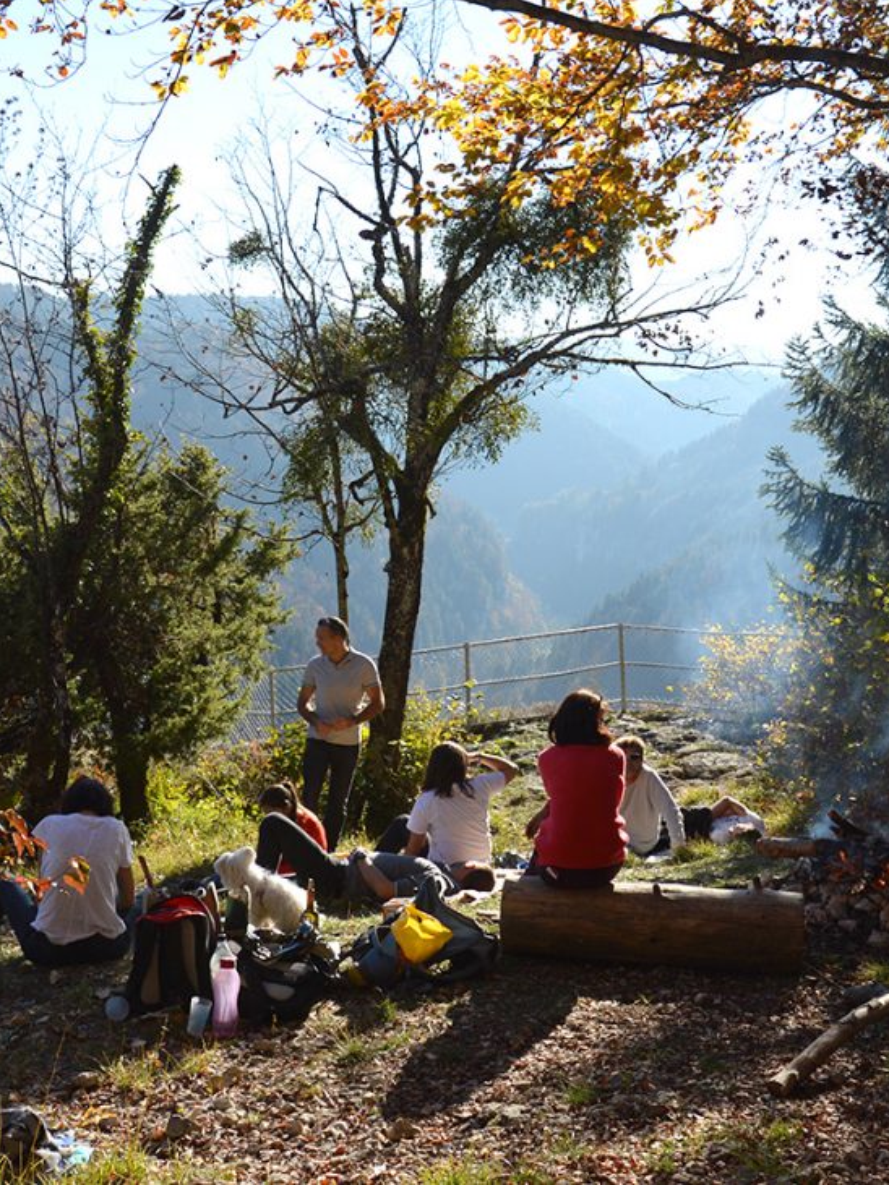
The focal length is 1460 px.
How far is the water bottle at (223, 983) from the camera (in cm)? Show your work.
Opposite edges: (226, 940), (224, 1037)
True size ≈ 38.3 cm
Size in pixels = √((226 − 224)² + (1037 − 940)²) = 97 px
Distance = focal length × true size ÷ size in pixels = 1460 × 38.3 ÷ 97 = 576.5 cm
